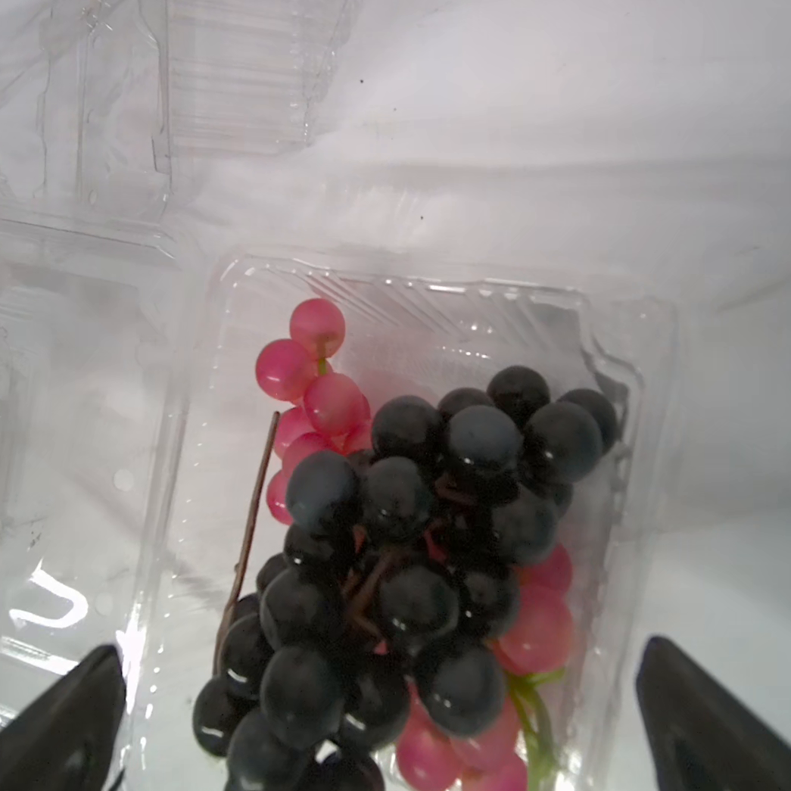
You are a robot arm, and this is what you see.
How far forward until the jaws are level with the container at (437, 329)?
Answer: About 4.3 in.
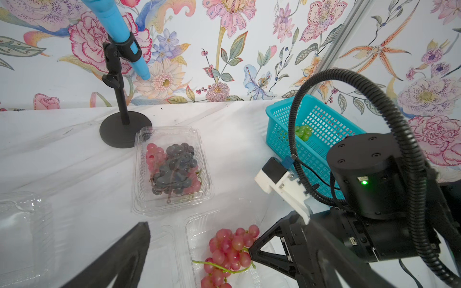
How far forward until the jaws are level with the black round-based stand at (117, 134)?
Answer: About 10.7 in.
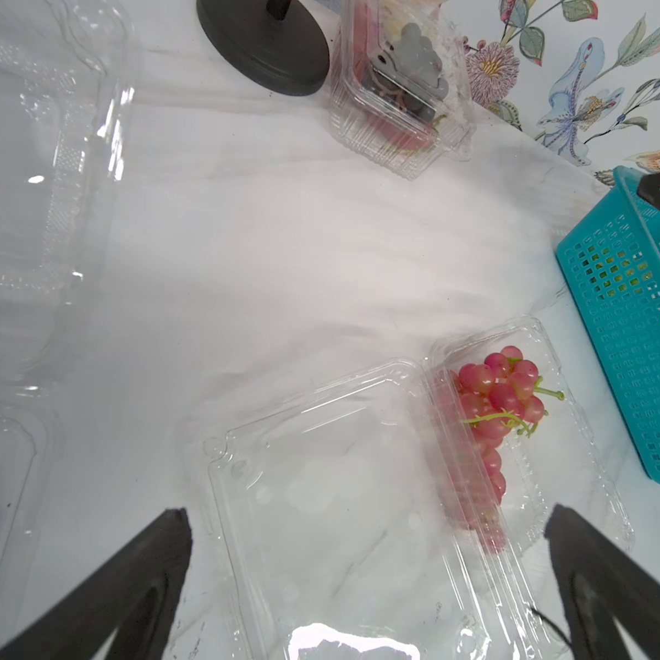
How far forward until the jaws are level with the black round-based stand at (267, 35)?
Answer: About 11.6 in.
